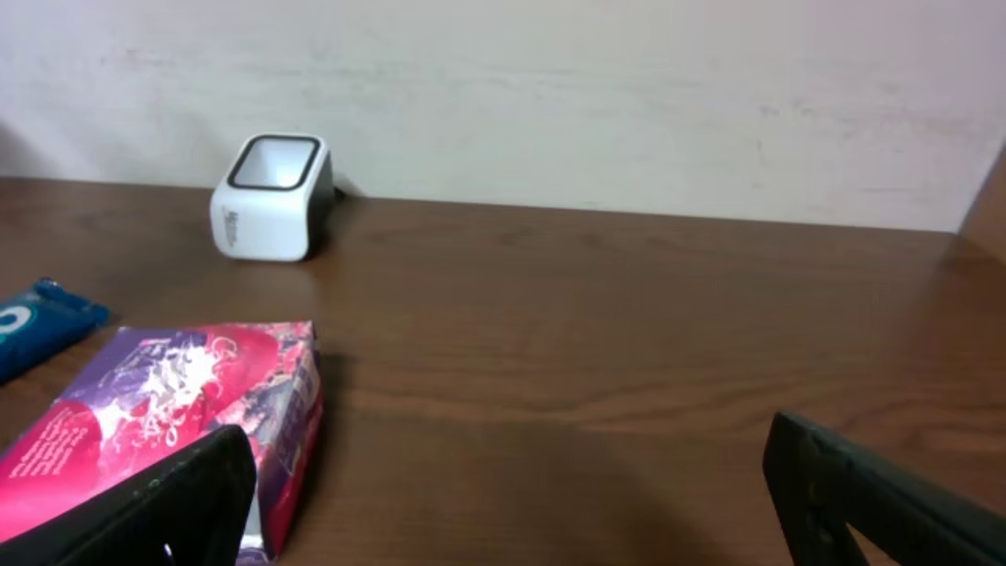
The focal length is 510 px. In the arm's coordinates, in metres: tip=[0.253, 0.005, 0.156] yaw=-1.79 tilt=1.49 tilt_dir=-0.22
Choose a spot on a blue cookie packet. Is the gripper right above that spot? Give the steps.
Blue cookie packet: at (51, 316)
Spot straight below the gripper: below the image
Offset right in the image ≈ -0.306 m
Offset up in the image ≈ 0.225 m
Image right, in the arm's axes = (cos(yaw), sin(yaw)) = (cos(-1.79), sin(-1.79)) = (-0.217, -0.976)
Image up, in the arm's axes = (-sin(yaw), cos(yaw)) = (0.976, -0.217)
Move = offset right × image right + offset up × image up = -0.306 × (-0.217, -0.976) + 0.225 × (0.976, -0.217) = (0.286, 0.250) m
Goal = tip + move = (0.253, 0.005) + (0.286, 0.250) = (0.539, 0.255) m
Length of the move = √(0.286² + 0.250²) = 0.380 m
Lined up (within 0.02 m)? 0.380 ≥ 0.02, so no
